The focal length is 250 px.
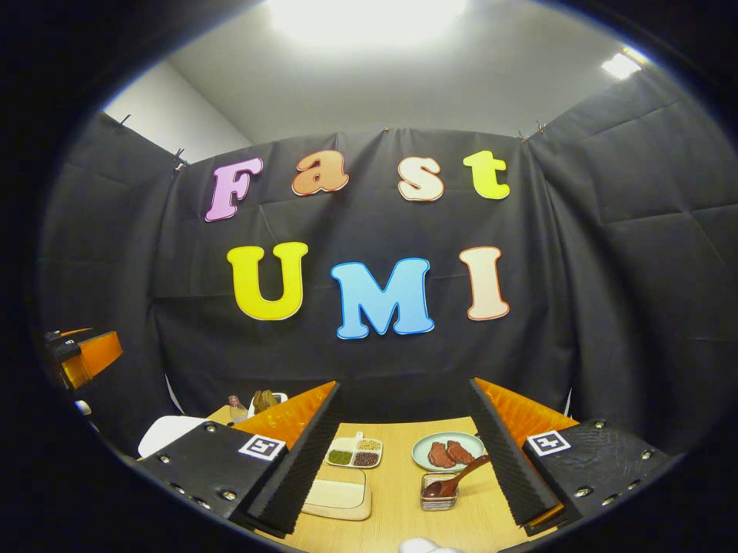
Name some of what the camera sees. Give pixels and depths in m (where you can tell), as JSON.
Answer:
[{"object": "small clear holder", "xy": [439, 505]}, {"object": "plate", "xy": [421, 453], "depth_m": 0.495}, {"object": "rice dish", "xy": [335, 495]}, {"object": "cooker", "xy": [163, 431]}]

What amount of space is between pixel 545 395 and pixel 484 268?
61.8 cm

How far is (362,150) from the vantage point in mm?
888

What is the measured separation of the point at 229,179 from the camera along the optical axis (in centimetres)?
89.7

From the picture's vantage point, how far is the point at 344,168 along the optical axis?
34.56 inches

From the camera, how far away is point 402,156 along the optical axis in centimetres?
87.8

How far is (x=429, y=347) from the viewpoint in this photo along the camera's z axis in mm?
795

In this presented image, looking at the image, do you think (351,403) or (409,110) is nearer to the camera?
(351,403)

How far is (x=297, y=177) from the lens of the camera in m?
0.88

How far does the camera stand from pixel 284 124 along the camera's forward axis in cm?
198.7

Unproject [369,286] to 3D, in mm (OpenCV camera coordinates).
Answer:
(1, 39, 828)

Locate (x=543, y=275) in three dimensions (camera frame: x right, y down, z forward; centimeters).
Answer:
(64.9, -0.9, 76.3)

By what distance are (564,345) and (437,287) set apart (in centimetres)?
54.9

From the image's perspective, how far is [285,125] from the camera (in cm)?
199.6

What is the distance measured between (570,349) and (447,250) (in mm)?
631

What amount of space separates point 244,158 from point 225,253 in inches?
19.67

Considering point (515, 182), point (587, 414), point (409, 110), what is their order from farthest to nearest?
1. point (409, 110)
2. point (515, 182)
3. point (587, 414)

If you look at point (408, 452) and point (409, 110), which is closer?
point (408, 452)
